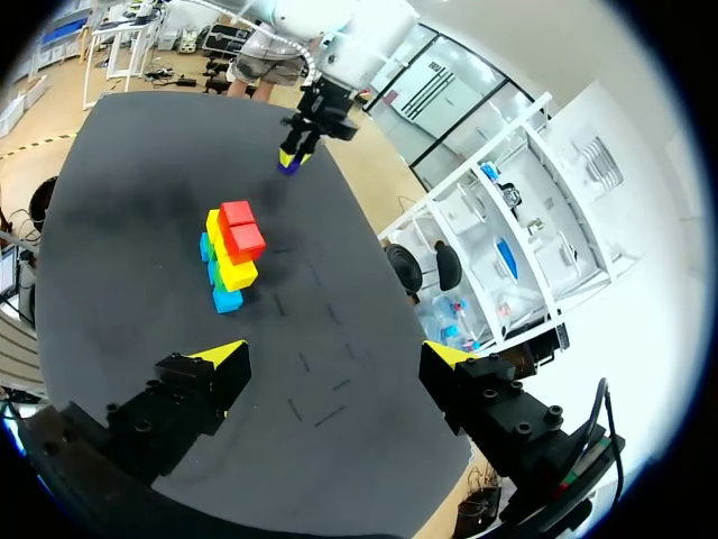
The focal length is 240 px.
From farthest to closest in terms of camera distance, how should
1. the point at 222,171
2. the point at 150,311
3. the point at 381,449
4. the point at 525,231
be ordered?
1. the point at 525,231
2. the point at 222,171
3. the point at 381,449
4. the point at 150,311

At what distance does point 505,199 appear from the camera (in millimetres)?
1172

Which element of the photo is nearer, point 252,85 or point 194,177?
point 194,177

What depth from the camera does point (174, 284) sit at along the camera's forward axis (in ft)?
0.819

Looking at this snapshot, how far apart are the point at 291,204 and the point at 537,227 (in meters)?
1.450

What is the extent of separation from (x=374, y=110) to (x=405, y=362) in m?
4.057

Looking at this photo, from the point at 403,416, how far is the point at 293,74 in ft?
5.855

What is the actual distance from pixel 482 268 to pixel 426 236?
0.467 m

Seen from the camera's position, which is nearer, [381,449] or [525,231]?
[381,449]

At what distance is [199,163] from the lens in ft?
1.163

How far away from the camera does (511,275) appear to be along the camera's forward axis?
115.5 cm

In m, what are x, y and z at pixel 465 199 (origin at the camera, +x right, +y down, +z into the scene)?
(0.756, -0.391, 1.320)

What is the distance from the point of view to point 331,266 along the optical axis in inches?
17.06

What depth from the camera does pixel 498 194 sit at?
115.4 centimetres

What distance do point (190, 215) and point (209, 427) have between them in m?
0.342

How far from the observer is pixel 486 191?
151.7cm

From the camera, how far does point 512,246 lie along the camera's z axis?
1.431m

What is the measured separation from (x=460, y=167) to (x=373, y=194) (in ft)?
3.375

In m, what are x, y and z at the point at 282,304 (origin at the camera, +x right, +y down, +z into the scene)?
(-0.092, 0.063, 0.337)

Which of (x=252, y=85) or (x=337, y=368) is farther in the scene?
(x=252, y=85)

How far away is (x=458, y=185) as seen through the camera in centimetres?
133.0

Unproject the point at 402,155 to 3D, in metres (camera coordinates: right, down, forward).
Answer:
(0.879, -1.620, 3.300)

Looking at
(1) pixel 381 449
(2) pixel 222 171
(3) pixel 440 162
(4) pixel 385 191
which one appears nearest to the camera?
(1) pixel 381 449
